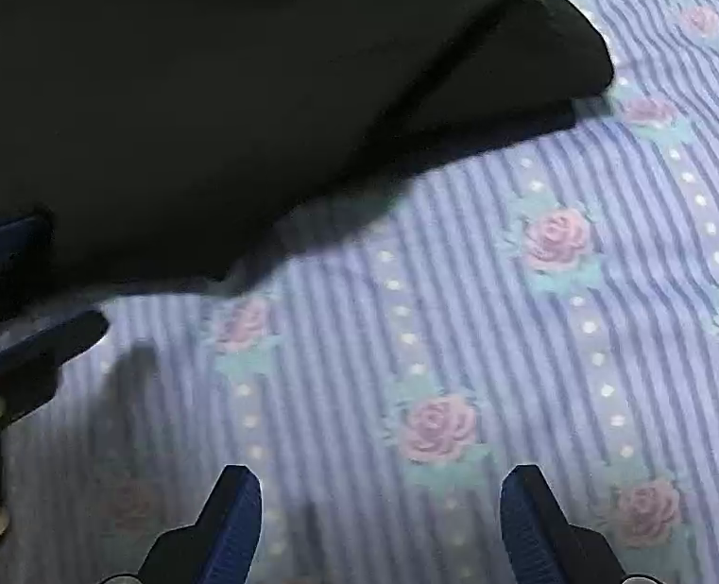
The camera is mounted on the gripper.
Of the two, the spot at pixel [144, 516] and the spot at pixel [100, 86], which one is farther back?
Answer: the spot at pixel [100, 86]
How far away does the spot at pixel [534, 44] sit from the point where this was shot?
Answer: 17.1 cm
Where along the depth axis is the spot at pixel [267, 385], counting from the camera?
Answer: 16.3 cm
